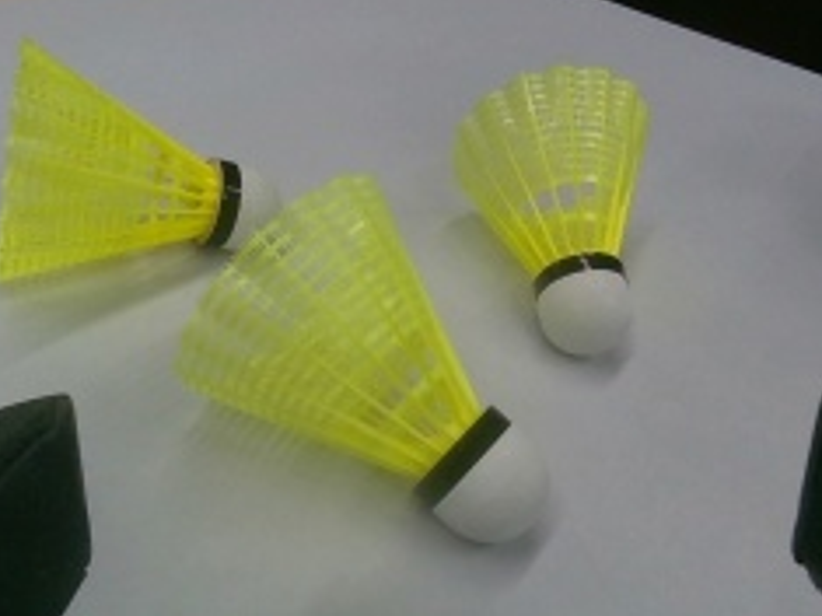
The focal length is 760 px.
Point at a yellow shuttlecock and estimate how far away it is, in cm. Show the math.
Location: (550, 138)
Opposite edges: (472, 201), (629, 215)
Size in pixels = √((629 - 472)² + (215 - 201)²) = 158 px
Real size ≈ 4.8 cm
Depth = focal length × real size / size in pixels = 760 × 4.8 / 158 = 23.1 cm
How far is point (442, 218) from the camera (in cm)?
27.0
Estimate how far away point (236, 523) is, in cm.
16.6
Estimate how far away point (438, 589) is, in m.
0.16
